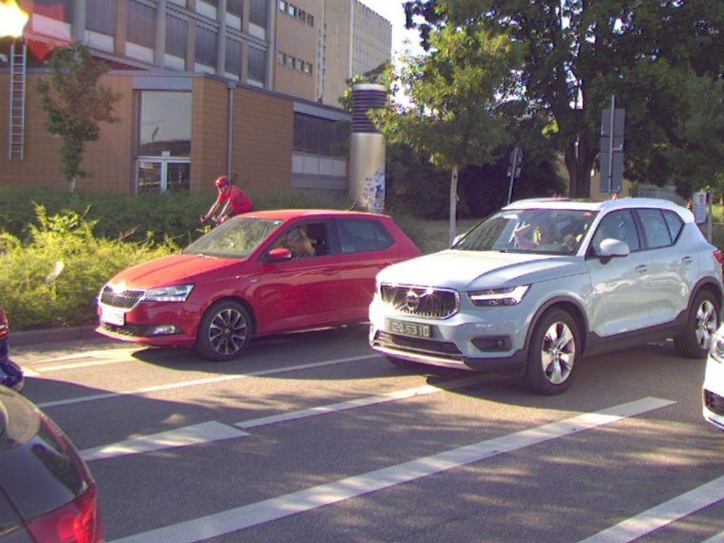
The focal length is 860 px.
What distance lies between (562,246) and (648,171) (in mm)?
42566

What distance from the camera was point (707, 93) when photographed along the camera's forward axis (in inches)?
933

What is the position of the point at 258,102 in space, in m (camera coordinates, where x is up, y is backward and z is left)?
(5.80, -30.17, 3.68)

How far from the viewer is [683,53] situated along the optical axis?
33.7 meters

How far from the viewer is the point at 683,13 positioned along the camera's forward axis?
3162 centimetres

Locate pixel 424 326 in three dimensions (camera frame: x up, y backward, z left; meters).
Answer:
(-0.44, -7.26, -0.54)

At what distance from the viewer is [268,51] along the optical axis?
57887mm

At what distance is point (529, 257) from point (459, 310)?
2.73 feet

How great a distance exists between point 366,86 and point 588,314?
15650 millimetres

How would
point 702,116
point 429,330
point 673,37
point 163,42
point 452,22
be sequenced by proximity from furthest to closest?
point 163,42
point 673,37
point 702,116
point 452,22
point 429,330

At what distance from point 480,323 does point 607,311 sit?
1.45m

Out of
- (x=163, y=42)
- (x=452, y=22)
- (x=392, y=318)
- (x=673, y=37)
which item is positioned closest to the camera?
(x=392, y=318)

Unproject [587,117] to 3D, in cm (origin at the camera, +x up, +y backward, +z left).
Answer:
(604, -3447, -920)

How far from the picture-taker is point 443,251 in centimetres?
787

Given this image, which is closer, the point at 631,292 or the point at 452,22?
the point at 631,292

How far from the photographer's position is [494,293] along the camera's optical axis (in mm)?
6947

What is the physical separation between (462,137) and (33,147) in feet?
58.2

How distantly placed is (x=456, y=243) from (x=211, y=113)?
20.3 m

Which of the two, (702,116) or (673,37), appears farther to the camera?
(673,37)

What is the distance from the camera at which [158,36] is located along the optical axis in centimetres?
4519

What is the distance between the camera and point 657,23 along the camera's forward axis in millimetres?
30481

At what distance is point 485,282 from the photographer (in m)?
6.91

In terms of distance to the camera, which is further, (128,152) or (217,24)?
(217,24)
